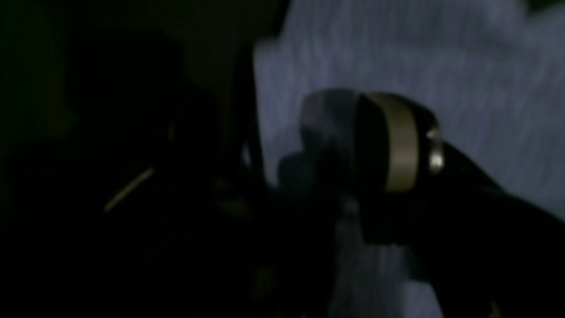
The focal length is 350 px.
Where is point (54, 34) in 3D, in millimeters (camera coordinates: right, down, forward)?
(-92, -50, 143)

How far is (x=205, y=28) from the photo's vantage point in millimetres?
145

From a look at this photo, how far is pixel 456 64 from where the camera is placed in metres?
0.138

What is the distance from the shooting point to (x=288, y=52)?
0.134 metres

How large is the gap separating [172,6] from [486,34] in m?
0.131

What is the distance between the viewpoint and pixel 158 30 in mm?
144

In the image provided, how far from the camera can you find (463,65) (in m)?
0.138

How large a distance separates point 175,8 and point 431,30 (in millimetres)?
105

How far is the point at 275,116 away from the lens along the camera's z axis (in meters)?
0.133

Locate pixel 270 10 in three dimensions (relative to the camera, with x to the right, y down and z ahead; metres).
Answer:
(-0.005, -0.063, 0.146)

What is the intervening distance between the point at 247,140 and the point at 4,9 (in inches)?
4.43

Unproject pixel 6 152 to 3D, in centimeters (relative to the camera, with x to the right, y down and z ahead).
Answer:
(-10.8, -0.3, 14.0)

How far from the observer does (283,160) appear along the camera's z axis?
0.427ft

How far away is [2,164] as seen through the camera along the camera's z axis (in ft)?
0.460

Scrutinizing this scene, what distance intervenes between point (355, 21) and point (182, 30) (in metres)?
0.071

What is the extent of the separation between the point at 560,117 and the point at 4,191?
0.227 m

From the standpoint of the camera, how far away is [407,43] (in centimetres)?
13.8

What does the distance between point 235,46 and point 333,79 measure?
1.70 inches
